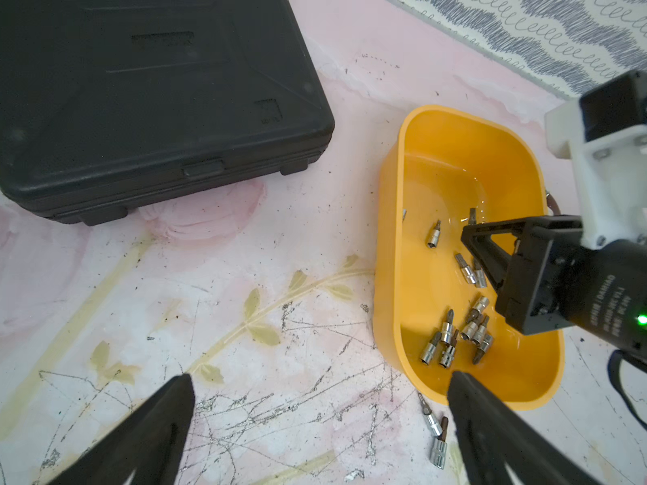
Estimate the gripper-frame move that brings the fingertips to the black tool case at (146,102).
Left: 12.2 cm, then up: 8.0 cm, then forward: 14.8 cm.
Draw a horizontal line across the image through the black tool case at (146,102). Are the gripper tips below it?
Yes.
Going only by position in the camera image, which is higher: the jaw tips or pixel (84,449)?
The jaw tips.
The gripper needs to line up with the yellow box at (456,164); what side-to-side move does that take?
Right: 16.2 cm.
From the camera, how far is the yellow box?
32.6 cm.
